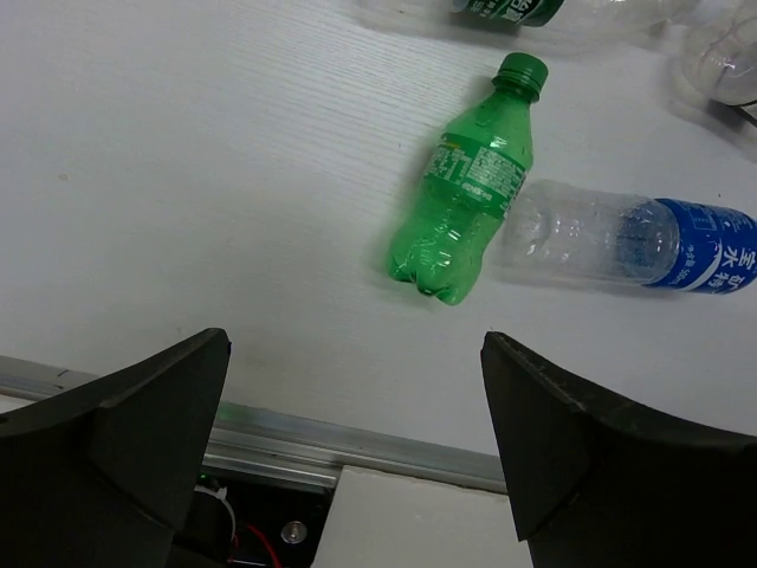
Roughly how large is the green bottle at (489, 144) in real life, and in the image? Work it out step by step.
True size ≈ 15.9 cm
Edges: (419, 290), (532, 57)
Apparent size = sqrt((532 - 419)^2 + (290 - 57)^2) = 259 px
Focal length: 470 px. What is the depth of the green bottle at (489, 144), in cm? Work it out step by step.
Depth = focal length * true size / apparent size = 470 * 15.9 / 259 = 28.9 cm
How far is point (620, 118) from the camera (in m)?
0.339
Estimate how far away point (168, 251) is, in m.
0.312
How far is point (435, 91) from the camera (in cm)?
31.6
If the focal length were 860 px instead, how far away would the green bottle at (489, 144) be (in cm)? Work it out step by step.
Depth = focal length * true size / apparent size = 860 * 15.9 / 259 = 52.8 cm
